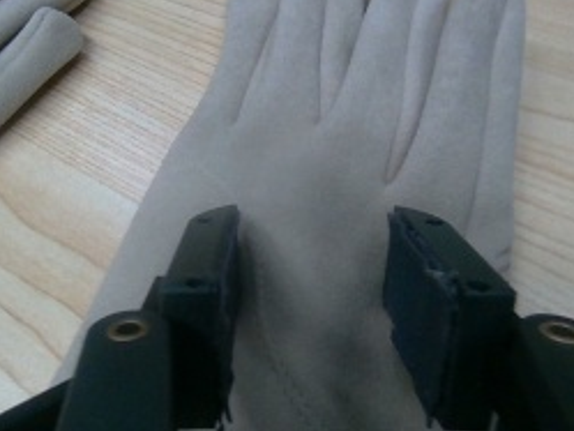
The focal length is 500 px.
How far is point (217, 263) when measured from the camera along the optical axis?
2.98 inches

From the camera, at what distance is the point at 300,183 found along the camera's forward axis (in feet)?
0.344

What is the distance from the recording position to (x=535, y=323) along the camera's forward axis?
6.9cm

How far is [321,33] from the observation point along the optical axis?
0.450 feet

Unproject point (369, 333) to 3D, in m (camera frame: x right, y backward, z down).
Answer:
(0.015, -0.093, 0.022)

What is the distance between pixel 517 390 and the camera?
6.3cm

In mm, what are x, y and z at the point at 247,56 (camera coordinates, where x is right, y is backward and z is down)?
(-11, -136, -43)

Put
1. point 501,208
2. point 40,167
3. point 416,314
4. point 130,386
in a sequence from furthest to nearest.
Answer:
point 40,167
point 501,208
point 416,314
point 130,386

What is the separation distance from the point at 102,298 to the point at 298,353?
4.4 cm

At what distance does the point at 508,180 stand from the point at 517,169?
22 mm

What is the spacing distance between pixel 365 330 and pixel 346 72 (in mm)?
67

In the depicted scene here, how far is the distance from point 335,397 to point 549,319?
0.036m

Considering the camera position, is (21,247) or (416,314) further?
(21,247)

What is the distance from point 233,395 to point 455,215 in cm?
5.7

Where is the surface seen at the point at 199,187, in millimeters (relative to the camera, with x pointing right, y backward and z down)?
(-19, -108, -6)

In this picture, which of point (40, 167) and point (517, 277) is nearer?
point (517, 277)

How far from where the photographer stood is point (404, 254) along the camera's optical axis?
87 millimetres

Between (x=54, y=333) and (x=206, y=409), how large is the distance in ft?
0.186

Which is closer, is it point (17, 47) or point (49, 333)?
point (49, 333)

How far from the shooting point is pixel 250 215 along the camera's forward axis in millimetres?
101

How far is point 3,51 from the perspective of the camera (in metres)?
0.142

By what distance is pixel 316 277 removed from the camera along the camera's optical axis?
0.315 feet

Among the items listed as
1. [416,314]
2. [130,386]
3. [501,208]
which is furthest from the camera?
[501,208]
